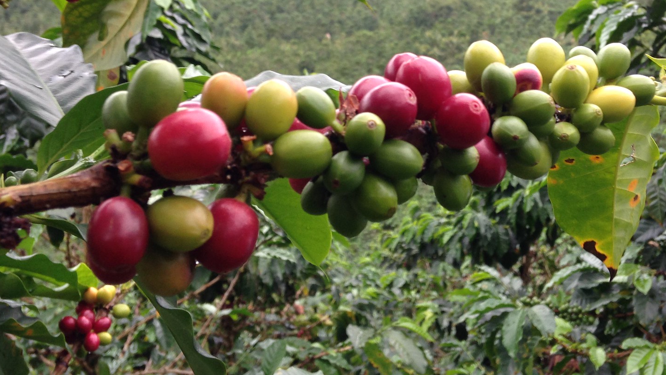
- From the image, estimate how long the coffee cherry cluster @ [169, 216] really is.
- 0.05 m
- What is the direct line distance between the coffee cherry cluster @ [169, 216] and the leaf with yellow spots @ [605, 187]?
- 0.12 m
